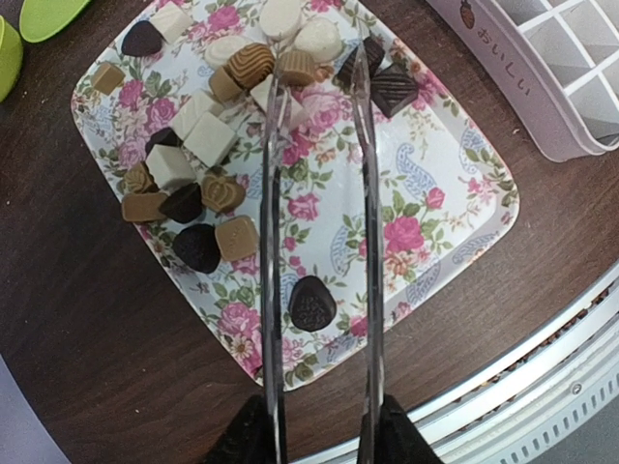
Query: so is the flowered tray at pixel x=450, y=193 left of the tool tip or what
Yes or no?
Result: no
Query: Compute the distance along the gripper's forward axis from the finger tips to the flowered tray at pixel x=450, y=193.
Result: 12.6 centimetres
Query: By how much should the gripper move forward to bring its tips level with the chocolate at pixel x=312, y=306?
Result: 9.6 centimetres
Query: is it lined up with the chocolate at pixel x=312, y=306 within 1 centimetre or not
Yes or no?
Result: no
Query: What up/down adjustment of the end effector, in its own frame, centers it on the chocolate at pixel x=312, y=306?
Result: 2.8 centimetres down
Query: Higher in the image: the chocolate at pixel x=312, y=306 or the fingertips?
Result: the chocolate at pixel x=312, y=306
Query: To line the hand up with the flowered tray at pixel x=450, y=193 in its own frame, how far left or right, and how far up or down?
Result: 8.1 centimetres right, 3.4 centimetres up
